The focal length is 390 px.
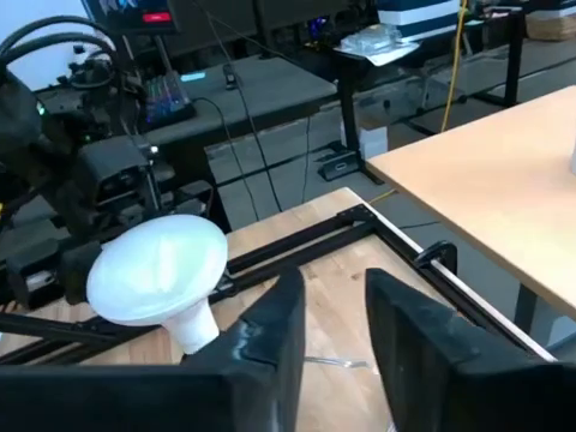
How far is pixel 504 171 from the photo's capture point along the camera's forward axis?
847 mm

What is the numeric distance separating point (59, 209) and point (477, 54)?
4106mm

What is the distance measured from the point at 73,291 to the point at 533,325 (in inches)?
45.18

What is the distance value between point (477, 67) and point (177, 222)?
3.911 meters

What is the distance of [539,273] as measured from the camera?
1.945ft

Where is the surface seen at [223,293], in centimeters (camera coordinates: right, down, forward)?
(-11.0, 13.3, 67.2)

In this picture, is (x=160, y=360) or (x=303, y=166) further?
(x=303, y=166)

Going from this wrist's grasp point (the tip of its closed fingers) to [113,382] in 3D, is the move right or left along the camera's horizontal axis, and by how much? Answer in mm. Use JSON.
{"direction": "left", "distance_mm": 30}

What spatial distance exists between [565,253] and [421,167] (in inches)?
15.59

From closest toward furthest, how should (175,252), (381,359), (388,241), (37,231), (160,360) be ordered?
(381,359) < (175,252) < (160,360) < (388,241) < (37,231)

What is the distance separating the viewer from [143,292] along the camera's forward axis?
10.26 inches

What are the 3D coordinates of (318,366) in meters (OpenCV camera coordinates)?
(0.042, 0.205, 0.526)

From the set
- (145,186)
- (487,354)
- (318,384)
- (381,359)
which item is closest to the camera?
(487,354)

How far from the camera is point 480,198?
30.87 inches

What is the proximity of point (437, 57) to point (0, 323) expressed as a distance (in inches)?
128.75

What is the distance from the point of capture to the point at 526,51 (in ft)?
12.072

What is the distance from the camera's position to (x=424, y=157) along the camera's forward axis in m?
0.978

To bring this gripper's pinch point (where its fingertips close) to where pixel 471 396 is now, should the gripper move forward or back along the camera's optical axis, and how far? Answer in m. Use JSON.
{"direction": "back", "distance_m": 0.057}

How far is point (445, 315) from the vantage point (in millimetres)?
75

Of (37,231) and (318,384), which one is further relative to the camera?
(37,231)

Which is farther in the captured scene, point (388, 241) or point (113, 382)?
point (388, 241)

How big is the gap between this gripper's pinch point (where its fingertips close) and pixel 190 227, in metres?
0.208

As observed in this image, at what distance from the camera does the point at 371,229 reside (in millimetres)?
730

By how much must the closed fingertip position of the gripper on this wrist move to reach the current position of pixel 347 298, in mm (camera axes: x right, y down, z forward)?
(81, 112, 507)

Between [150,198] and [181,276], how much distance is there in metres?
0.109

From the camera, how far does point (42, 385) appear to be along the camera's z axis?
3.5 centimetres

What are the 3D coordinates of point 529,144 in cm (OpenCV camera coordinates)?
(58.6, -17.3, 91.6)
